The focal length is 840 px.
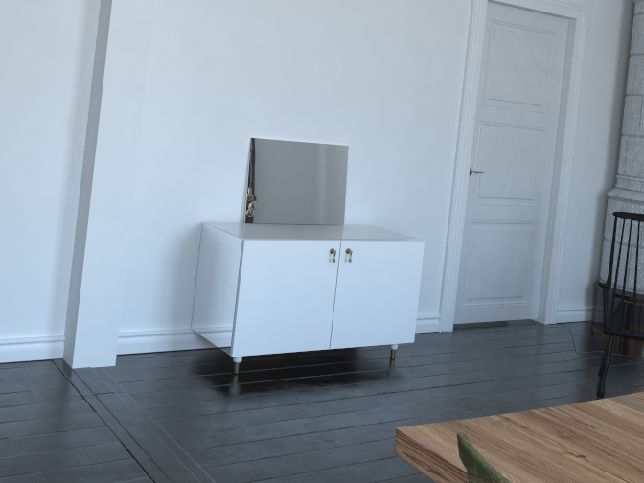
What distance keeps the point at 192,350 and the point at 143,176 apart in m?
1.05

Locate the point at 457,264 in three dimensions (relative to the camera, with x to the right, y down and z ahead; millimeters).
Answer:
(952, 161, 5985)

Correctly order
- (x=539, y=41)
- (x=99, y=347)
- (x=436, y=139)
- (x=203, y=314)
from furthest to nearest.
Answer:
1. (x=539, y=41)
2. (x=436, y=139)
3. (x=203, y=314)
4. (x=99, y=347)

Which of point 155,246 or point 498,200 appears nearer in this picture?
point 155,246

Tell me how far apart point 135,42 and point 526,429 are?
3.01 metres

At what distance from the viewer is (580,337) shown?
6248 mm

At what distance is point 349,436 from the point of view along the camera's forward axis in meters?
3.98

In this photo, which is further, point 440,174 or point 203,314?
point 440,174

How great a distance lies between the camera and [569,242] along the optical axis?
6.60 m

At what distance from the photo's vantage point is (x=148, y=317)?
4.88 metres

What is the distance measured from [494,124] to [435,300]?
52.5 inches

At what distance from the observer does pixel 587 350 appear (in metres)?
5.91

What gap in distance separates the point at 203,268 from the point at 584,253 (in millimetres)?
3290

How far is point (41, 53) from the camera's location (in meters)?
4.29

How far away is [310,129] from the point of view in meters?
5.20

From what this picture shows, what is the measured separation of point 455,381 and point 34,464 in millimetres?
2380

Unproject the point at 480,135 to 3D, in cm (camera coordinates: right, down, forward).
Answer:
(114, -76, 601)

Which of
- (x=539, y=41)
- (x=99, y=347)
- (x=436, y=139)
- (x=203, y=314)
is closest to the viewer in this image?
(x=99, y=347)

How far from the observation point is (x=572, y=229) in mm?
6593

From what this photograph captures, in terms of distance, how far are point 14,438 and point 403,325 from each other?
2.31m

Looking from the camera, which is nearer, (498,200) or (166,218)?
(166,218)

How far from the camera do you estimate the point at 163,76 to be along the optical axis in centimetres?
464

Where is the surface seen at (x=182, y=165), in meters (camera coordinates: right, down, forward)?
(-0.79, -0.43, 4.81)
